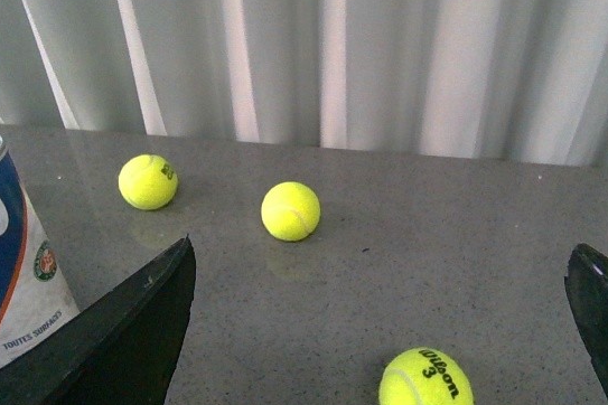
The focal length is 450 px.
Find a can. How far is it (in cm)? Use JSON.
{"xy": [7, 262], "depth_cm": 26.1}
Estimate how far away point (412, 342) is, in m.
0.41
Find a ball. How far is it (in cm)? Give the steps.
Pixel: (426, 387)
Endpoints: (380, 382), (469, 382)
Span in the image = 469 - 380 = 89 px
True span ~ 6.4 cm
Depth = focal length * true span / span in the image = 450 * 6.4 / 89 = 32.4 cm
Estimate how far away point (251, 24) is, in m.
0.62
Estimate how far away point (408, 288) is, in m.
0.46
